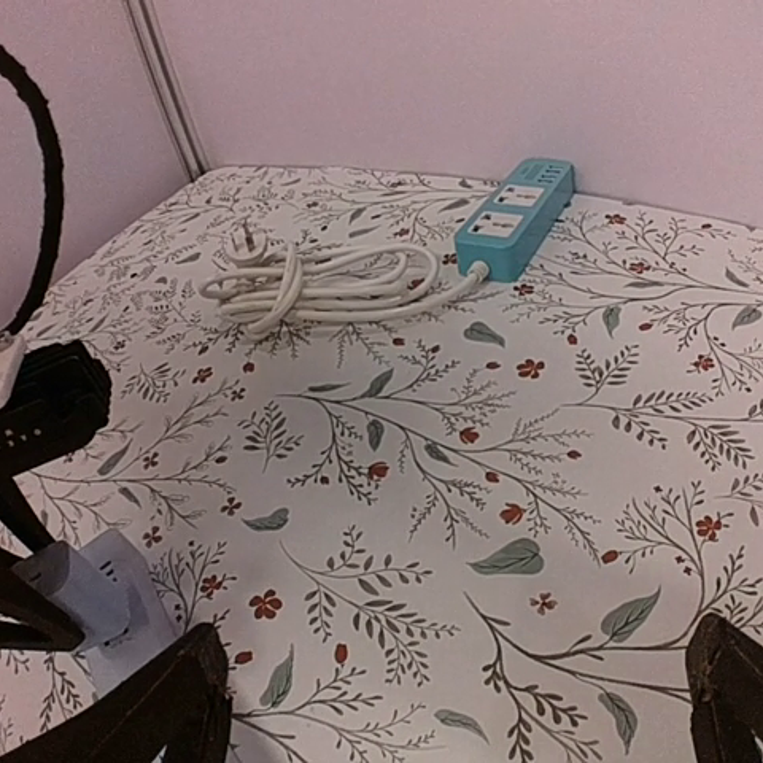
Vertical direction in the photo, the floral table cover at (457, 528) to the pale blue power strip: up.
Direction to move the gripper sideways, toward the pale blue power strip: right.
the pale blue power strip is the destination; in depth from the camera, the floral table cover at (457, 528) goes farther
